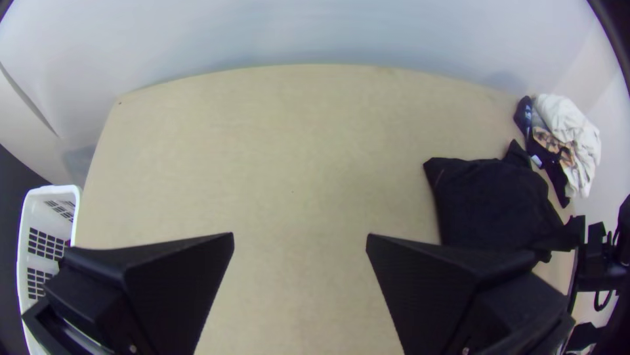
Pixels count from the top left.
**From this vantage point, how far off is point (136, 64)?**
approximately 33.2 cm

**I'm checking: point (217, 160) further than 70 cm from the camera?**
nope

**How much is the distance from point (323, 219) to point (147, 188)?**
approximately 26.1 cm

